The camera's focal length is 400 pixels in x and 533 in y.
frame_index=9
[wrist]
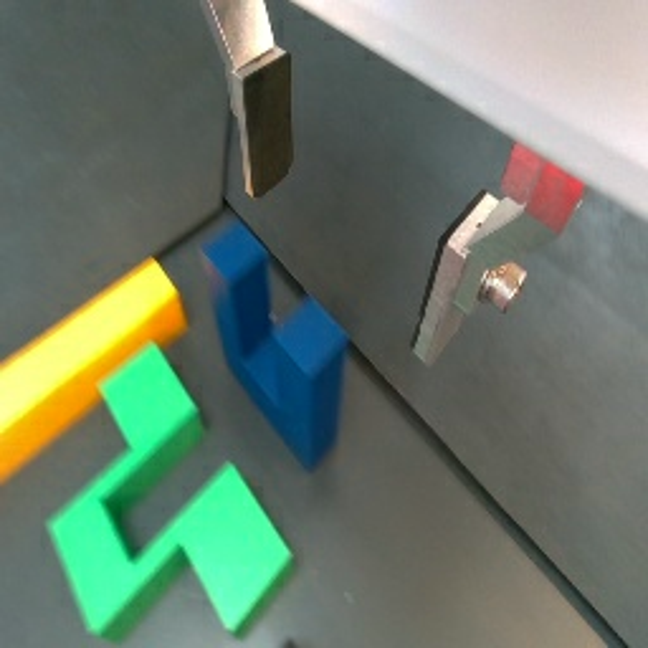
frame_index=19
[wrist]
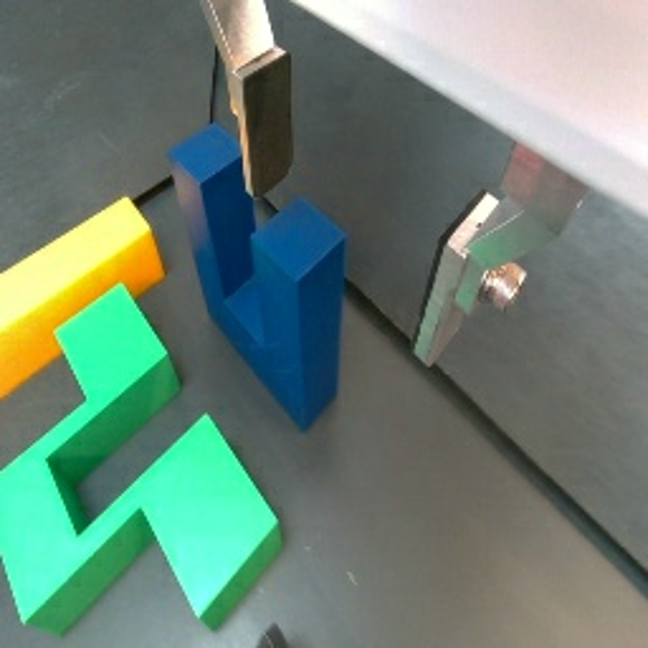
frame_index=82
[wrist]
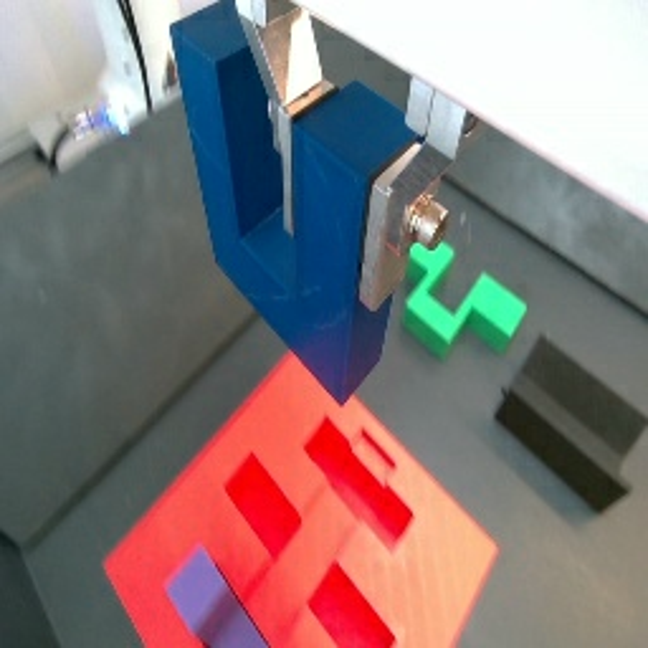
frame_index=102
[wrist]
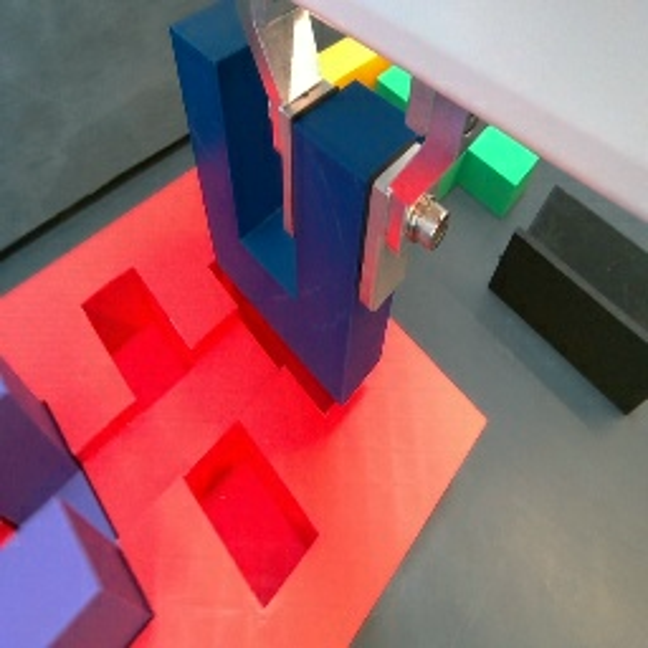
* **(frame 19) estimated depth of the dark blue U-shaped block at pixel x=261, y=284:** 0.190 m.
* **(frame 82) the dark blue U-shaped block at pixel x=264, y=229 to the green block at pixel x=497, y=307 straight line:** 0.365 m.
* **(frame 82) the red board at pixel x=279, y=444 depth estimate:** 0.367 m.
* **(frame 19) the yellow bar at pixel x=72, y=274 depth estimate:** 0.254 m.
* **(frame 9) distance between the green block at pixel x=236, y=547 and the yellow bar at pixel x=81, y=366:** 0.154 m.
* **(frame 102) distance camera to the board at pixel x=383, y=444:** 0.205 m.
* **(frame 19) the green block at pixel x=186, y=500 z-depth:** 0.192 m.
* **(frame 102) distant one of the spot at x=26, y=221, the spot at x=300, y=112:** The spot at x=26, y=221.
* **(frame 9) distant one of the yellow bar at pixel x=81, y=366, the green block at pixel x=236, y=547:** The yellow bar.
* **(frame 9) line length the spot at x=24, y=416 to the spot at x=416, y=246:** 0.297 m.
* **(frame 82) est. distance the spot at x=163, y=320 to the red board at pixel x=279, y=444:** 0.172 m.
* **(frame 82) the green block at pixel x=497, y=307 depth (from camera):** 0.475 m.
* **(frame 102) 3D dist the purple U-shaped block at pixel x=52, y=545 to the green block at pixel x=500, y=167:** 0.369 m.
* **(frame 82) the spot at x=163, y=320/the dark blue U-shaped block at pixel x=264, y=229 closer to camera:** The dark blue U-shaped block at pixel x=264, y=229.
